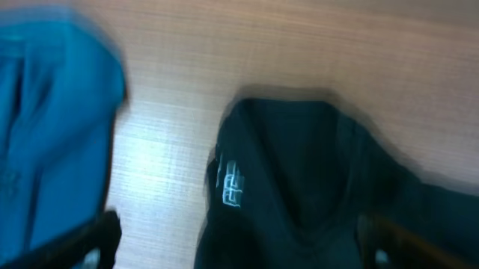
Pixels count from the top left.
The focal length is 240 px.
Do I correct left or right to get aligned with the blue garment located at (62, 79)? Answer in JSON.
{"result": "left"}
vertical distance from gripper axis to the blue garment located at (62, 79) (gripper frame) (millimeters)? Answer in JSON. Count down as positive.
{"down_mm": -25}
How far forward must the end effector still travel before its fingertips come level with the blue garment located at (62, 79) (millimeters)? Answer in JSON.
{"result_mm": 132}
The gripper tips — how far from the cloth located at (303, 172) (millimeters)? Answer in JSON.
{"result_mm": 104}
